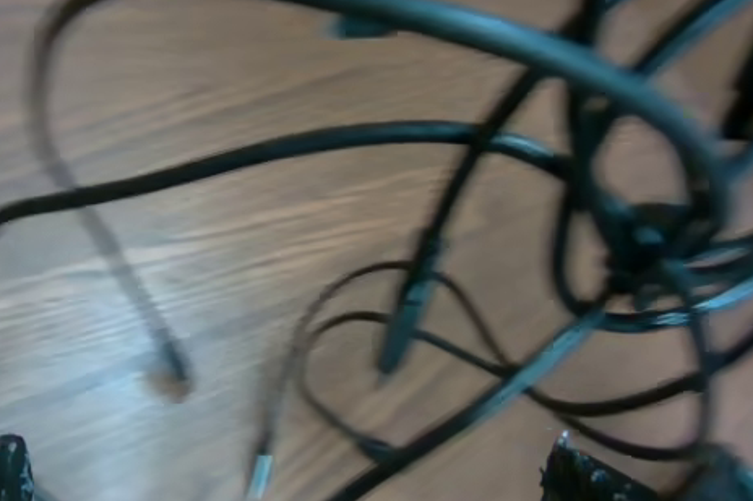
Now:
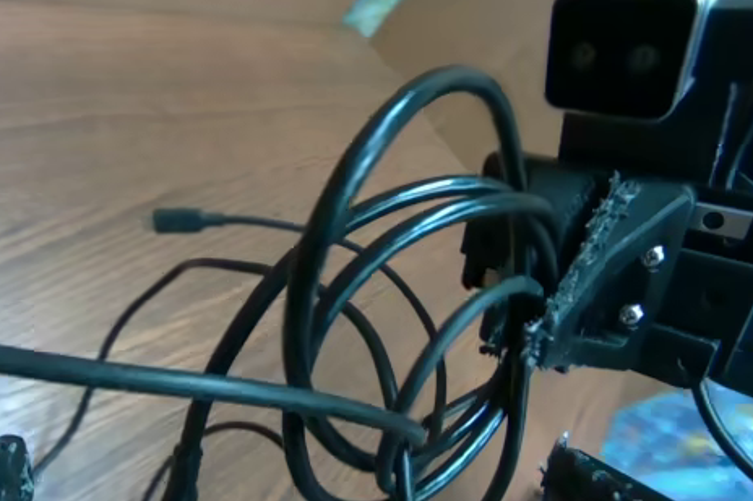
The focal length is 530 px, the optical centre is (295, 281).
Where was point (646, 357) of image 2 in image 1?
moved
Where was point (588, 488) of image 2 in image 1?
on the gripper
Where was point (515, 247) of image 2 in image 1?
moved
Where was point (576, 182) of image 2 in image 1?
moved
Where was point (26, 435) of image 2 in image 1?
[196, 278]
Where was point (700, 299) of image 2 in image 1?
out of view
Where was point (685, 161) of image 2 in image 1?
out of view
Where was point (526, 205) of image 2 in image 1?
moved
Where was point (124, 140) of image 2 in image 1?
[301, 15]
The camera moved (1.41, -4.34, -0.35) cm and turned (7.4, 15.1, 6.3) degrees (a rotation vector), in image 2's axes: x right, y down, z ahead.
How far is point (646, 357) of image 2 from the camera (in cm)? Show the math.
Same point in image 1: it moved, so can't triangulate
Depth by eye ~ 18.6 cm
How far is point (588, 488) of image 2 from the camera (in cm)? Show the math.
Same point in image 1: it moves with the camera, so can't triangulate
Depth by eye ~ 8.3 cm
